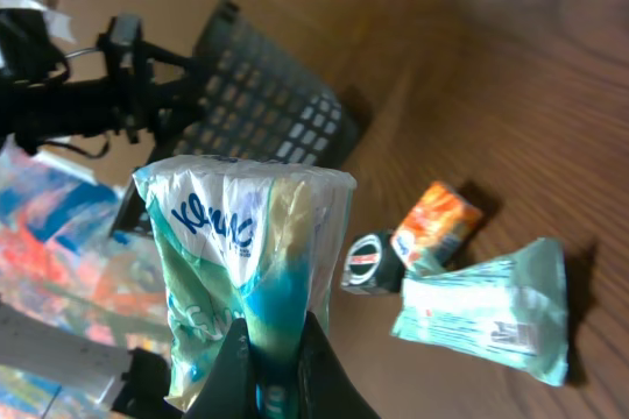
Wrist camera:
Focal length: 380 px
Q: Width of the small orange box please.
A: 51 millimetres
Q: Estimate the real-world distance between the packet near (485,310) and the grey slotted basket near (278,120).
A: 384 millimetres
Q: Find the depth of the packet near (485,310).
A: 240 millimetres
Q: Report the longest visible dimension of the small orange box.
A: 72 millimetres
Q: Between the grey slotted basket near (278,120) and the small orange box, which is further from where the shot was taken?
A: The grey slotted basket
